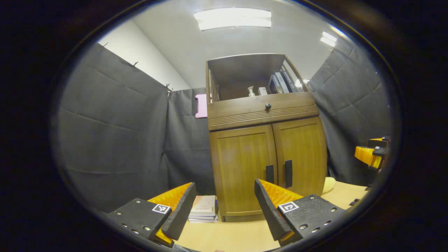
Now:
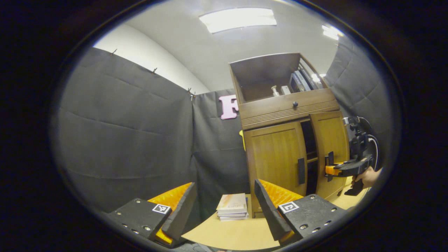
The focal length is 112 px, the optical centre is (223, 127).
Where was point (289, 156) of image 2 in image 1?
[257, 161]
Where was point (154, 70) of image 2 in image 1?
[135, 64]
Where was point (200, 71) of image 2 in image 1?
[182, 67]
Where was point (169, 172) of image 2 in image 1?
[139, 169]
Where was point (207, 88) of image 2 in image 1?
[188, 85]
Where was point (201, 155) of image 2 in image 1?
[172, 153]
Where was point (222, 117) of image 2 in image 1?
[197, 115]
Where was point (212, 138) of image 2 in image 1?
[184, 137]
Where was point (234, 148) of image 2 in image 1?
[206, 149]
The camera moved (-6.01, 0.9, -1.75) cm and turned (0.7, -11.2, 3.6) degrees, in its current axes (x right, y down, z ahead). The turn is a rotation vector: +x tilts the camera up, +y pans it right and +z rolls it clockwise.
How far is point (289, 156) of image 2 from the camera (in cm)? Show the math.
In image 1: (257, 161)
Lens distortion: too large to triangulate
Depth ≈ 46.2 cm
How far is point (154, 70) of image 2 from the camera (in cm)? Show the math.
In image 1: (135, 64)
Lens distortion: too large to triangulate
Depth ≈ 85.4 cm
